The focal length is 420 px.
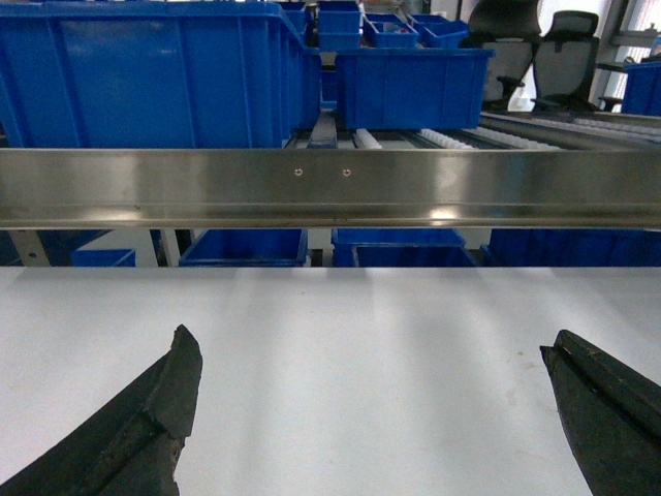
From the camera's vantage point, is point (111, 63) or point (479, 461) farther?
point (111, 63)

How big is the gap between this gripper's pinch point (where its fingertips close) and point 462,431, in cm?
32.6

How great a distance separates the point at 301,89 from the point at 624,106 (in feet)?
3.777

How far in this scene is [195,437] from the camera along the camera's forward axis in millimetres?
367

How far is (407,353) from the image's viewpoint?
0.464 metres

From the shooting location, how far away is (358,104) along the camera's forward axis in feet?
3.181

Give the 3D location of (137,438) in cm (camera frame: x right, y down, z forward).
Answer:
(-3.5, 3.2, 7.3)

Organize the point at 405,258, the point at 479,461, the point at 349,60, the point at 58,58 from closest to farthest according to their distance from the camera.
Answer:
the point at 479,461, the point at 58,58, the point at 349,60, the point at 405,258

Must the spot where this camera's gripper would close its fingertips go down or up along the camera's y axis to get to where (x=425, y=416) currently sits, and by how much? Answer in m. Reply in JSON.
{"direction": "down", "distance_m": 0.128}

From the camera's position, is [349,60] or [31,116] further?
[349,60]

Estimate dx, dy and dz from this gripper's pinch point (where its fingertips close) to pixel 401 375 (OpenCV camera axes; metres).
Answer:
(0.054, 0.101, 0.336)

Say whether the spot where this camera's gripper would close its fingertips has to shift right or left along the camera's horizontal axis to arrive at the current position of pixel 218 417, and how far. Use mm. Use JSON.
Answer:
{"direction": "left", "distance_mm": 122}

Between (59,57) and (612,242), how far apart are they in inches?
40.41

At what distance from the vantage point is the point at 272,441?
365 mm

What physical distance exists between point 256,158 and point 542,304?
0.411 meters

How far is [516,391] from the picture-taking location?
420 millimetres

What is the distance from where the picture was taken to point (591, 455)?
8.7cm

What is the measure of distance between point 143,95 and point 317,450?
423 mm

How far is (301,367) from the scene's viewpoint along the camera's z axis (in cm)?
44.3

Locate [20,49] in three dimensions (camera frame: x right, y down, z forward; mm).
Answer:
(-350, -227, 455)

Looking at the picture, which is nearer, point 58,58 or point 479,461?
point 479,461

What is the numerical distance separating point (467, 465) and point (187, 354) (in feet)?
1.086

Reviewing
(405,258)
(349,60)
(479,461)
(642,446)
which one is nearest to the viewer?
(642,446)

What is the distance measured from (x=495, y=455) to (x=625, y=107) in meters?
1.450

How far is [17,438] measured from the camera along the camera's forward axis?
0.368 metres

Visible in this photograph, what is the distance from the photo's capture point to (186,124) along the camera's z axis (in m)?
0.488

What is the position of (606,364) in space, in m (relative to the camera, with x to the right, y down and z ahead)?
(0.053, 0.022, 0.084)
